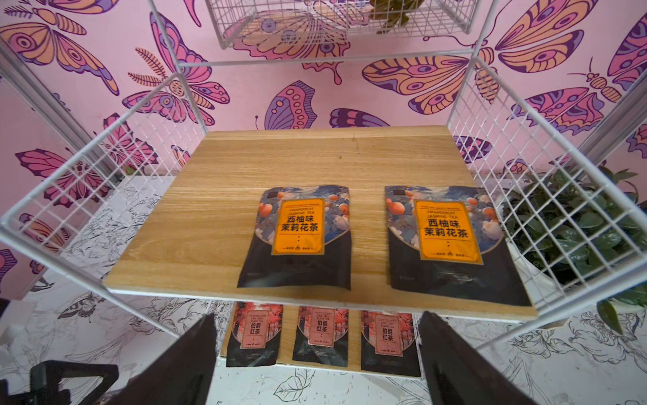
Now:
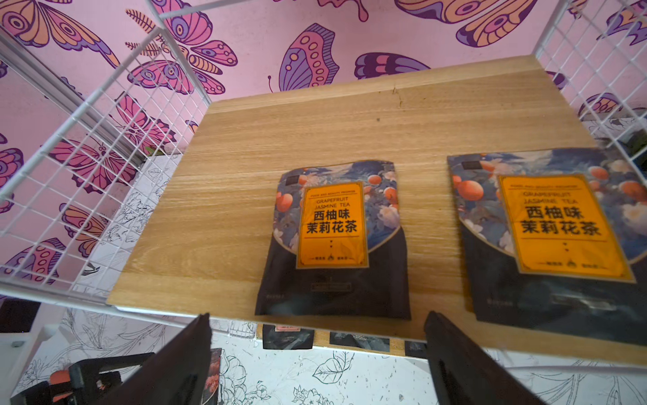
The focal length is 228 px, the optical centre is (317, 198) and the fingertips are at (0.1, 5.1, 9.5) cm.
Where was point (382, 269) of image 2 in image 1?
[333, 256]
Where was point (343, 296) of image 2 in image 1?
[304, 273]
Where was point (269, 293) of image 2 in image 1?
[249, 271]
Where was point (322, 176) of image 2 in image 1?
[296, 193]
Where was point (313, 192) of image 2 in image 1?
[288, 203]
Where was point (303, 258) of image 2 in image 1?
[277, 248]
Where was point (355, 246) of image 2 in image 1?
[316, 240]
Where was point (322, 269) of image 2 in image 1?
[291, 255]
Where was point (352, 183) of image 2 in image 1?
[317, 199]
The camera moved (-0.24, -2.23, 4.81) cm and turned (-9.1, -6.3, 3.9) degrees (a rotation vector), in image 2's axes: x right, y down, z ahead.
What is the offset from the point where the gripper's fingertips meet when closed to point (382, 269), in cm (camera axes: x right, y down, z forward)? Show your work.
Match in image 1: (333, 256)
Lens distortion: small
With the camera's turn undone = (333, 256) rotated by (9.1, 6.3, -3.9) degrees = (360, 217)
Shift in y = 217 − 269 = -52 px
Pixels from centre = 217 − 198 = 19 px
Depth = (focal length × move down − pixels from centre × move ahead) / shift = (228 × (-2.23) − 19 × 4.81) / (-52) = (-508.44 − 91.39) / (-52) = -599.83 / (-52) = 11.5 cm
Right of the camera ≈ 3.3 cm
Down from the camera ≈ 3.4 cm
From the fingertips = (right, down, depth) − fingertips = (3.3, 3.4, 11.5) − (0.1, 5.1, 9.5) = (3.2, -1.7, 2.0) cm
Between the fingers? no
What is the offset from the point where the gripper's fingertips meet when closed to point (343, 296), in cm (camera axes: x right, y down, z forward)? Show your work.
Match in image 1: (304, 273)
Lens distortion: small
With the camera's turn undone = (304, 273) rotated by (9.1, 6.3, -3.9) degrees = (333, 234)
Shift in y = 234 − 296 = -62 px
Pixels from centre = 234 − 198 = 36 px
Depth = (focal length × move down − pixels from centre × move ahead) / shift = (228 × (-2.23) − 36 × 4.81) / (-62) = (-508.44 − 173.16) / (-62) = -681.6 / (-62) = 11.0 cm
Right of the camera ≈ 1.2 cm
Down from the camera ≈ 4.4 cm
From the fingertips = (right, down, depth) − fingertips = (1.2, 4.4, 11.0) − (0.1, 5.1, 9.5) = (1.1, -0.7, 1.5) cm
Between the fingers? no
